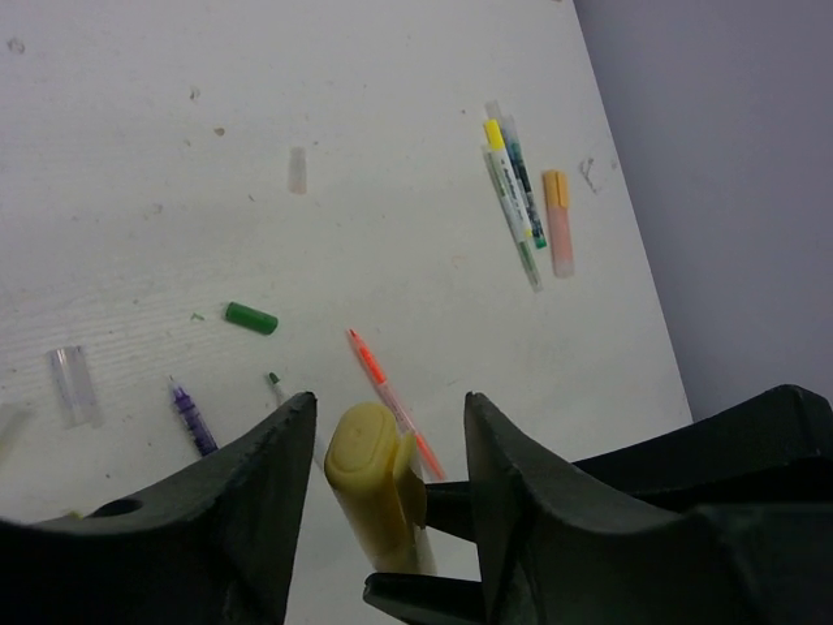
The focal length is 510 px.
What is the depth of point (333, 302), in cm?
36.5
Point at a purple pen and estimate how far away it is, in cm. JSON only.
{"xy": [203, 442], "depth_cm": 28.8}
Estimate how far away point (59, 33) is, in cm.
28.3
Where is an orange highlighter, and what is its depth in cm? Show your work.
Pixel: (556, 192)
Opposite edges: (554, 170), (566, 277)
Span in the image = sqrt((566 - 554)**2 + (277 - 170)**2) = 108 px
True span ~ 11.7 cm
Distance from the camera = focal length * true span / span in the image = 510 * 11.7 / 108 = 55.2 cm
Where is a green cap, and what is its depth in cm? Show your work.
Pixel: (262, 322)
Opposite edges: (227, 310), (275, 327)
Span in the image = sqrt((275 - 227)**2 + (327 - 310)**2) = 51 px
True span ~ 3.1 cm
Distance from the camera = focal length * true span / span in the image = 510 * 3.1 / 51 = 31.0 cm
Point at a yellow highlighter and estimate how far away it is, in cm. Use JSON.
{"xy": [371, 465], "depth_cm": 11.4}
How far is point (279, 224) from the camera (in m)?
0.348
